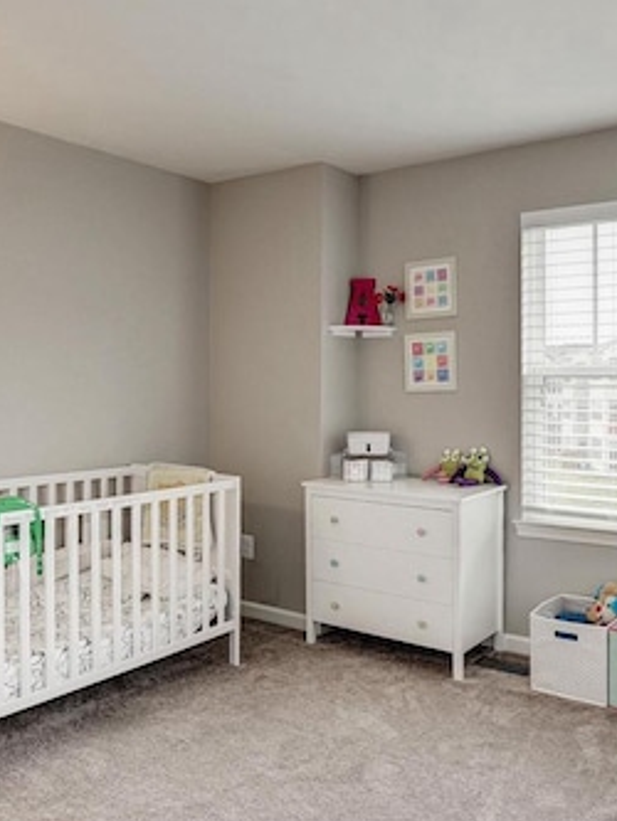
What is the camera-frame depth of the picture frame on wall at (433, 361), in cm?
373.0
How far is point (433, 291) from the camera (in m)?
3.727
